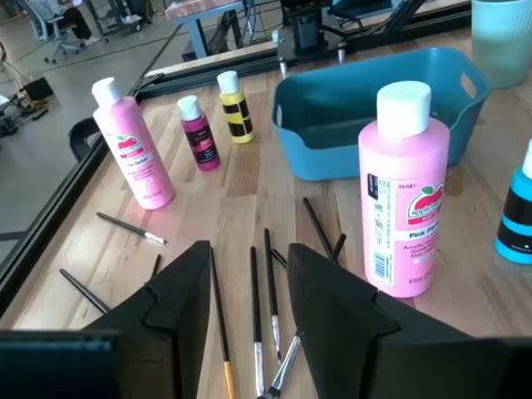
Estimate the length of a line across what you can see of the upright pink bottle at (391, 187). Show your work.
True size ≈ 4.9 cm
Edges: (361, 184), (443, 193)
Size in pixels = √((443 - 361)² + (193 - 184)²) = 82 px
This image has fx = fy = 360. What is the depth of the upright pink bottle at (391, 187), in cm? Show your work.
Depth = focal length × true size / size in pixels = 360 × 4.9 / 82 = 21.5 cm
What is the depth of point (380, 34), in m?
0.64
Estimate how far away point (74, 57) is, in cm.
518.0
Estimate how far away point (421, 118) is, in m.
0.20
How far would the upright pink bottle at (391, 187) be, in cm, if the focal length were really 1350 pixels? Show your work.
Depth = focal length × true size / size in pixels = 1350 × 4.9 / 82 = 80.7 cm
